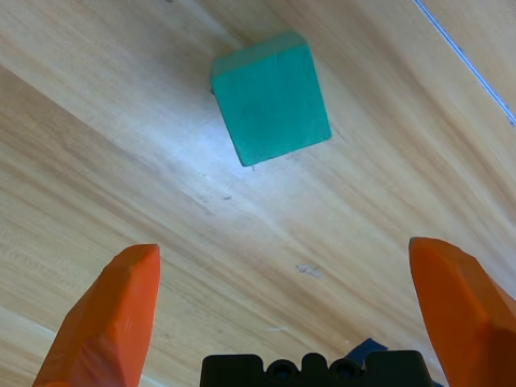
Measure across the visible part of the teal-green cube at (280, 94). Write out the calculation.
Physical size ≈ 4.0 cm
Opposite edges: (222, 115), (318, 82)
Apparent size = √((318 - 222)² + (115 - 82)²) = 102 px
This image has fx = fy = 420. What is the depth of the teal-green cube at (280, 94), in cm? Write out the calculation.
Distance = focal length · physical size / apparent size = 420 · 4.0 / 102 = 16.5 cm
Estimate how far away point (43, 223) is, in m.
0.237
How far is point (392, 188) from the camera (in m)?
0.238
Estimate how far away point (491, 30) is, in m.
0.196
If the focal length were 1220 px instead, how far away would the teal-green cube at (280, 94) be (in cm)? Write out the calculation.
Distance = focal length · physical size / apparent size = 1220 · 4.0 / 102 = 47.8 cm
